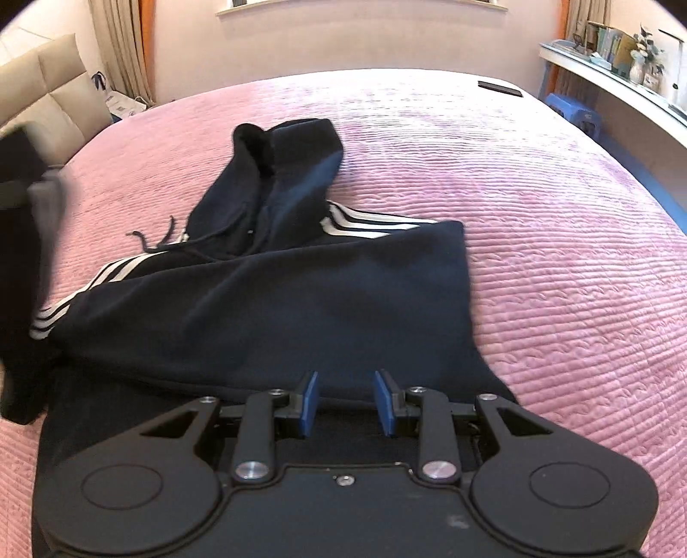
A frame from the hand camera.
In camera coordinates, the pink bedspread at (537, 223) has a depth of 0.356 meters.
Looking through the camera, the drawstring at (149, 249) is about 0.359 meters away.
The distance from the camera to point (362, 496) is 0.051 meters.
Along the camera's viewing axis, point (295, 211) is 0.358 meters out.
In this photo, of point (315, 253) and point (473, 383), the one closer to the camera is point (473, 383).
